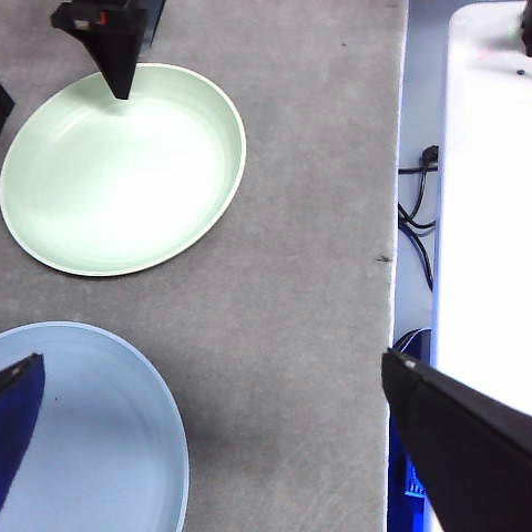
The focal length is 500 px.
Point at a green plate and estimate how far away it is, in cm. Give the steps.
Location: (113, 183)
Endpoints: (0, 197), (245, 145)
Size in pixels = √((245 − 0)² + (197 − 145)²) = 250 px
True size ≈ 20.0 cm
Distance = focal length × true size ÷ size in pixels = 500 × 20.0 ÷ 250 = 40.0 cm
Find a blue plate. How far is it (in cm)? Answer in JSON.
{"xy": [103, 468], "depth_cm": 32.6}
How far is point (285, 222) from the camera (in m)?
0.378
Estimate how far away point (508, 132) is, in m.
0.380
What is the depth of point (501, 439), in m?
0.088
